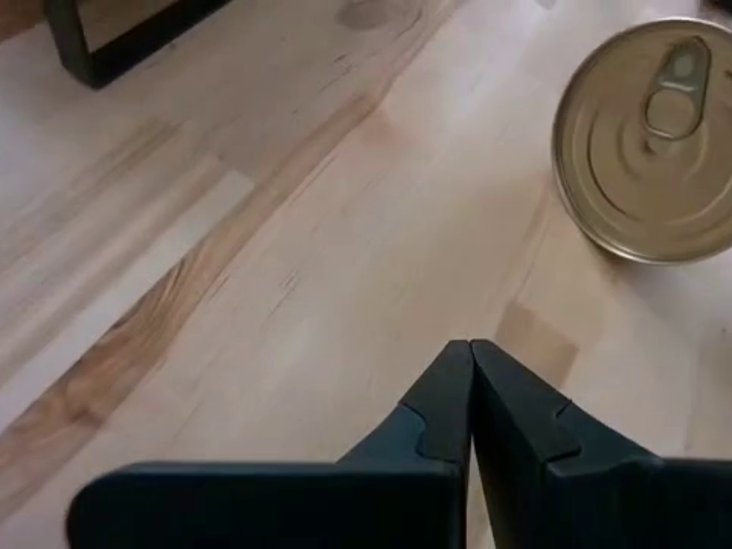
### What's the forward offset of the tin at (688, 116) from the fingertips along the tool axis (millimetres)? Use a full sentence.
To be level with the tin at (688, 116), the gripper must still advance 77 millimeters.

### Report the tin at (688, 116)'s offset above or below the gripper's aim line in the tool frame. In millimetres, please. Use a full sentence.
Relative to where the jaws point in the wrist view, the tin at (688, 116) is 50 millimeters up.

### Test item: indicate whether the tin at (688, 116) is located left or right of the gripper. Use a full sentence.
With the gripper as reference, the tin at (688, 116) sits to the right.

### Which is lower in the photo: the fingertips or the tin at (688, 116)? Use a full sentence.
The fingertips are lower in the photo.

